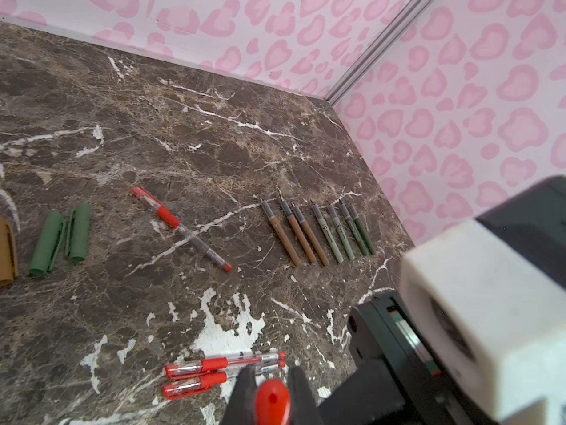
Of the spot at [437, 40] and the spot at [193, 86], which has the smaller depth?
spot at [193, 86]
How far from the spot at [193, 86] is the spot at [482, 59], in cm? Digits only.
65.8
Give me the depth of the spot at [55, 126]. [cm] Digits only.
33.0
Work out how much farther the spot at [482, 59] lies from the camera than the spot at [17, 218] does. [cm] Digits only.
44.5
Which is the more faraway one, the spot at [260, 95] or the spot at [132, 344]?
spot at [260, 95]
Any idea how far the spot at [437, 40] is from the spot at [55, 126], in cm? Digits only.
83.3
If you stretched a string from the spot at [132, 344] straight to the spot at [17, 218], how long would it be, in cm? Digits only.
15.3
